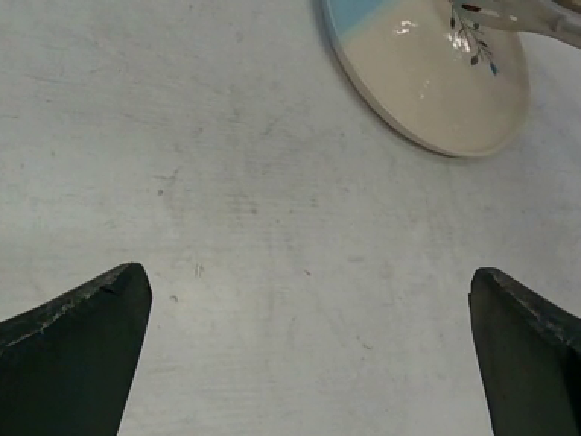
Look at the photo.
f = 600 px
### In the direction the gripper is pointing, would moving 20 cm leave the fingertips short of the cream-and-light-blue plate near column 446, row 81? (Y/N)
Y.

### If a person nudged the cream-and-light-blue plate near column 446, row 81 into line with the gripper, toward which side of the image would they nudge it?
left

